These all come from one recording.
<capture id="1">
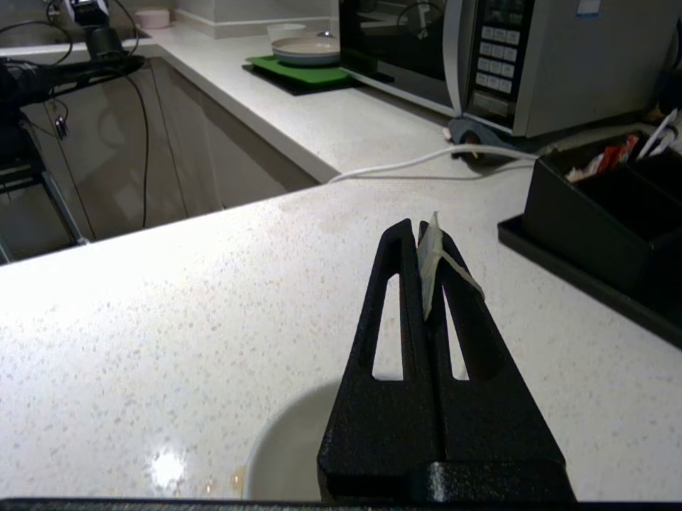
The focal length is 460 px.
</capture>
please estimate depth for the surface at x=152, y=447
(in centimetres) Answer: 28 centimetres.
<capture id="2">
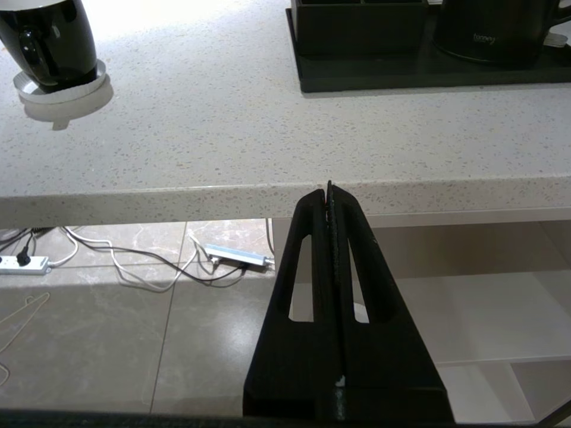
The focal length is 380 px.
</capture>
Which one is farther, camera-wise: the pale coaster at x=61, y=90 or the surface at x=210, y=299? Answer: The surface at x=210, y=299.
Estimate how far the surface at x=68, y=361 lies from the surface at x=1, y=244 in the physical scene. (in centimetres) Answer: 61 centimetres.
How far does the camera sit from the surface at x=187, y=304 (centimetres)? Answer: 129 centimetres.
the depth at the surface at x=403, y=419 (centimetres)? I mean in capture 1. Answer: 8 centimetres.
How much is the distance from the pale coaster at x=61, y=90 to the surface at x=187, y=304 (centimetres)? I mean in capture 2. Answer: 98 centimetres.
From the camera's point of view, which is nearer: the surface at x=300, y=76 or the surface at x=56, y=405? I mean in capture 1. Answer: The surface at x=56, y=405.
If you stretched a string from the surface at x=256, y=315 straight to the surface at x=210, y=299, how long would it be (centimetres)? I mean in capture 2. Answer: 17 centimetres.
